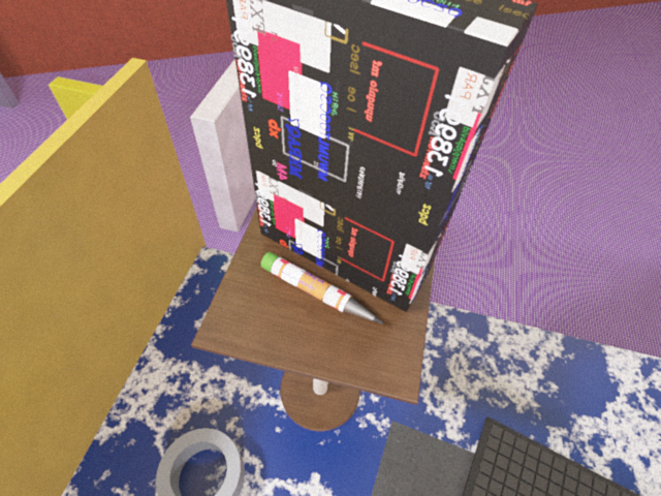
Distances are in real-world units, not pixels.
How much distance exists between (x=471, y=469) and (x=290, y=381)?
0.301m

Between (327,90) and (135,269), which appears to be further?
(135,269)

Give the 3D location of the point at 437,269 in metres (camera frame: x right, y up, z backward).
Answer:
(0.413, -0.082, -1.638)

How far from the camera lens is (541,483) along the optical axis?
61.1cm

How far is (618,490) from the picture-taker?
610mm

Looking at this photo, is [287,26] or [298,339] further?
[298,339]

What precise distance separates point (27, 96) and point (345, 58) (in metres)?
2.575

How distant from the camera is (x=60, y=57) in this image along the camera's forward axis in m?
2.282

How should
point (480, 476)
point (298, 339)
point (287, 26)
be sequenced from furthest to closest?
1. point (480, 476)
2. point (298, 339)
3. point (287, 26)

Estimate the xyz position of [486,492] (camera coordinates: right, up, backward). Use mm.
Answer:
(223, -348, -604)

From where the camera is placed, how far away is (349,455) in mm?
639

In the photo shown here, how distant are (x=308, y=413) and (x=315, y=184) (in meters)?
0.436

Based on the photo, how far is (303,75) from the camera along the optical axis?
0.952 feet

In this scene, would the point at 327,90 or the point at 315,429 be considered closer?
the point at 327,90

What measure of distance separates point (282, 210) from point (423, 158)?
0.585 feet

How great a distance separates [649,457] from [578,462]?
11.4 centimetres

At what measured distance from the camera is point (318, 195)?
37.3cm

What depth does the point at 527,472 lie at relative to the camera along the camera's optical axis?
619 mm

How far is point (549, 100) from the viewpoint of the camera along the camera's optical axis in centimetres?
234.8

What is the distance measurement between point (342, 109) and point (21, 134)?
90.83 inches

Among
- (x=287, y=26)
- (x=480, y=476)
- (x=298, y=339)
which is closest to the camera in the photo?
(x=287, y=26)

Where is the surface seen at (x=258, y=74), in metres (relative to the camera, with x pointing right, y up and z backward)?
(-0.053, 0.127, -0.312)

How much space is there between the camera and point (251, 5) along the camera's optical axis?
10.77 inches
